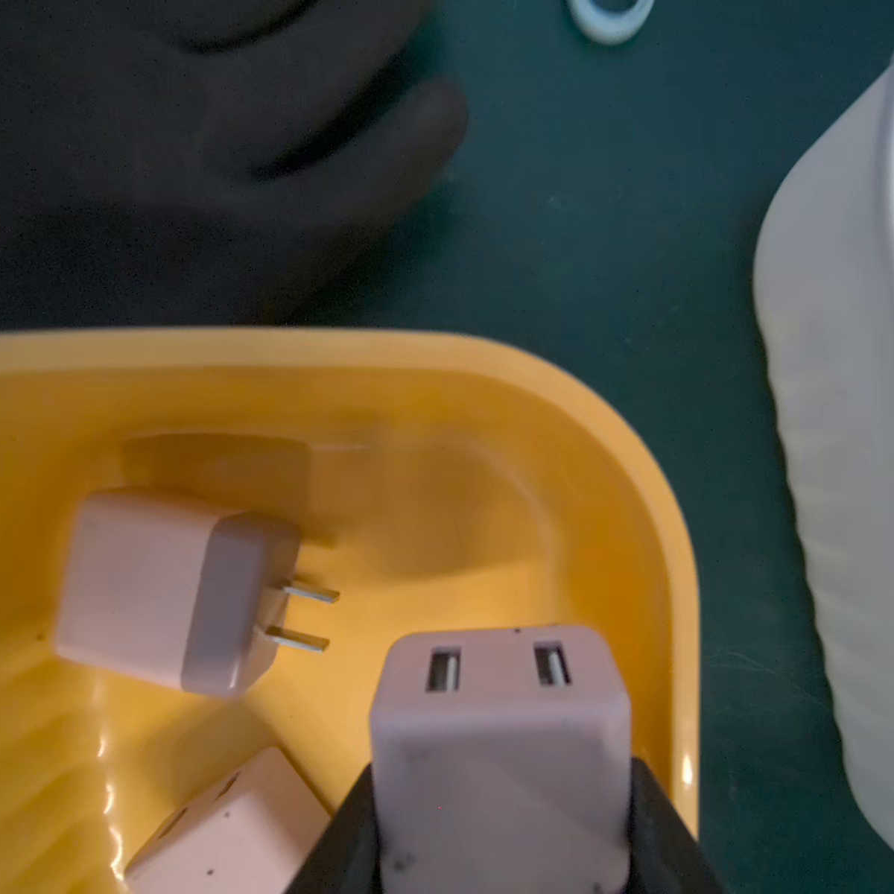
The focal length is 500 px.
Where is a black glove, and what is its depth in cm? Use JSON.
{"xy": [107, 155], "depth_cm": 10.8}
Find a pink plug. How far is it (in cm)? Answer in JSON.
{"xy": [498, 743], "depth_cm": 7.1}
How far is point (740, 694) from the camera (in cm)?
16.5
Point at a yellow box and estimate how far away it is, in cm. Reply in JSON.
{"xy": [261, 348], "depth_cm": 8.6}
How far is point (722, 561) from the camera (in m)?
0.160
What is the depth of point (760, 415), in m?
0.157
